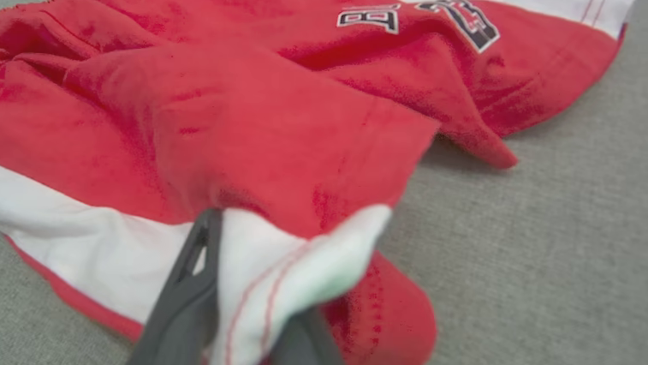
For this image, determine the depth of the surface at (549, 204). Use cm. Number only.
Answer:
16.3
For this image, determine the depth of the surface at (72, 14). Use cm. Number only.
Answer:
21.3
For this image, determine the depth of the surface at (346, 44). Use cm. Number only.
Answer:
17.3
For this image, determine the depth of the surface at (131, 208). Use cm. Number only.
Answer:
14.6
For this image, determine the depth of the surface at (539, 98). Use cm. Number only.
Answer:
17.6
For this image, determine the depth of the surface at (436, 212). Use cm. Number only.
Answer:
16.1
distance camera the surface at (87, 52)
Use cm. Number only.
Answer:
20.0
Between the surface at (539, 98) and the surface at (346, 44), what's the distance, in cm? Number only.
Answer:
7.6
